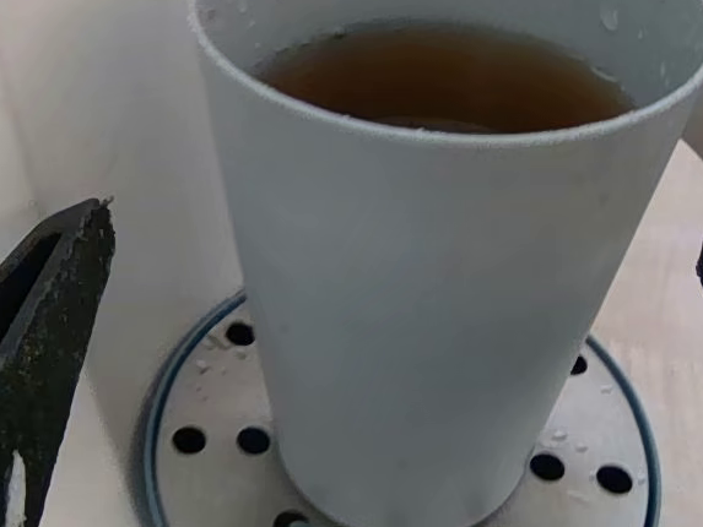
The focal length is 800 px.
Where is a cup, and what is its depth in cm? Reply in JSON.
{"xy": [434, 240], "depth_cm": 10.6}
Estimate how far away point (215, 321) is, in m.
0.217
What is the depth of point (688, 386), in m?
0.265
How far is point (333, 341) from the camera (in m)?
0.130
